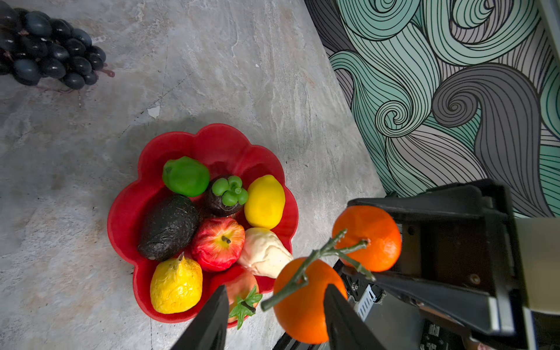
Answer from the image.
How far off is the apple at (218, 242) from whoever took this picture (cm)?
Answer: Approximately 24.1 centimeters.
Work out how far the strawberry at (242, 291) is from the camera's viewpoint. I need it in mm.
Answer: 232 millimeters or so.
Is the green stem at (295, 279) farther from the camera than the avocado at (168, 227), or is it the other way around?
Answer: the avocado
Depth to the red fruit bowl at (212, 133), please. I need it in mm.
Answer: Maybe 291 millimeters.
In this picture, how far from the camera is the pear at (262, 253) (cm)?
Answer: Roughly 26.7 centimeters from the viewpoint.
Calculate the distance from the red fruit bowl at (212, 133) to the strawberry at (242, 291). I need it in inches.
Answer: Best guess: 8.0 inches.
